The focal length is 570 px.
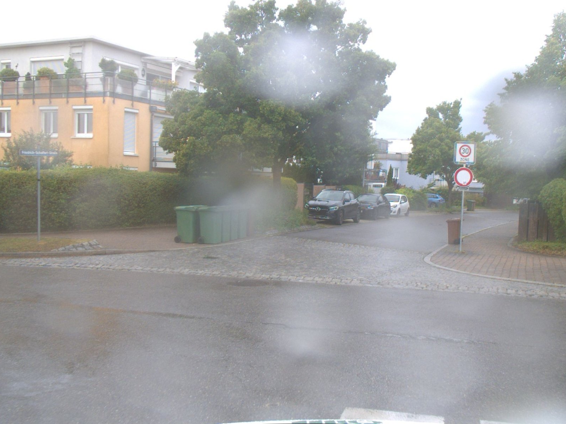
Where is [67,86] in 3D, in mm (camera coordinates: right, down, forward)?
(-10425, -5794, 28051)

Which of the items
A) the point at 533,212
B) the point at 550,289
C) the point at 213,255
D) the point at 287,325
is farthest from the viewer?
the point at 533,212

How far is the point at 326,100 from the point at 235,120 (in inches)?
143

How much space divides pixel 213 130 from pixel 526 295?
39.5 feet

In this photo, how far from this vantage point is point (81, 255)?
14.5 meters

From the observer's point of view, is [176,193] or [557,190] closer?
[557,190]

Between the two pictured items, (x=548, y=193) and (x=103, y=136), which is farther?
(x=103, y=136)

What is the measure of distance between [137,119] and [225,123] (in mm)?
10949

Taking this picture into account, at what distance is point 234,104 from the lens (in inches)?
807

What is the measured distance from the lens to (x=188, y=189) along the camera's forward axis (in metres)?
22.7

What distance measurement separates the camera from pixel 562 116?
79.3 ft

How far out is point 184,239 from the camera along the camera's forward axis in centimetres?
1741

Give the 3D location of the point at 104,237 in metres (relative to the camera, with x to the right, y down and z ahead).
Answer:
(-5.79, 0.80, 18.80)

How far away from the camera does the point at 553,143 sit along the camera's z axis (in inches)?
985

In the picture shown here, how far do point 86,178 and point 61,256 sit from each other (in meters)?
7.33

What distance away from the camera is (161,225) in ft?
72.7

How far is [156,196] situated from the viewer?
2176 cm

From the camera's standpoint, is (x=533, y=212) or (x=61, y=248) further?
(x=533, y=212)

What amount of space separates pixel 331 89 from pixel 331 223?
7964 mm

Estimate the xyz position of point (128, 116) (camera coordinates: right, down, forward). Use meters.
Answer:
(-7.55, -4.46, 28.35)

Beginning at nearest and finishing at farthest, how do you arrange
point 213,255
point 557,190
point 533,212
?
point 213,255
point 557,190
point 533,212

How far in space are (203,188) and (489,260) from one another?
39.4ft

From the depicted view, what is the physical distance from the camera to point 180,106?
70.5 ft
